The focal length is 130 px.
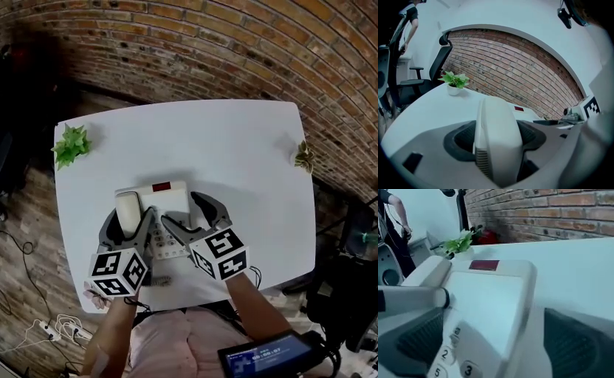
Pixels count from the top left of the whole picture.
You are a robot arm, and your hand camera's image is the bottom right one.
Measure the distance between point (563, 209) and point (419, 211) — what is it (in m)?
1.871

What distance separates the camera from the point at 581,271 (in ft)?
0.683

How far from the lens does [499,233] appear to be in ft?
3.880

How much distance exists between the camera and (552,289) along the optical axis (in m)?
0.206

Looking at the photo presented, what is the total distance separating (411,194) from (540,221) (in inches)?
72.41

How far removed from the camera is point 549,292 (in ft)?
0.673

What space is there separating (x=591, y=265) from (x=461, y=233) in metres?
0.313

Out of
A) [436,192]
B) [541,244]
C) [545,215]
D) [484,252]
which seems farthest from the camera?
[436,192]

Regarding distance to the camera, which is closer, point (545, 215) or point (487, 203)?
point (545, 215)

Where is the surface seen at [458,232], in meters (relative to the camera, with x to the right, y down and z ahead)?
(-0.592, -0.767, 1.871)

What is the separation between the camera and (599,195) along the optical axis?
323 mm

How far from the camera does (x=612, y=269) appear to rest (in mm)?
179

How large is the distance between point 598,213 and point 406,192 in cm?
214.6

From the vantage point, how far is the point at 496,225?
3.765 feet

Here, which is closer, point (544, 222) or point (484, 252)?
point (484, 252)

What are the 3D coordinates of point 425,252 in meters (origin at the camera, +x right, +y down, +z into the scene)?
(-0.850, -0.335, 1.422)

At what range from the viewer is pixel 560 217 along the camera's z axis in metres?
0.534
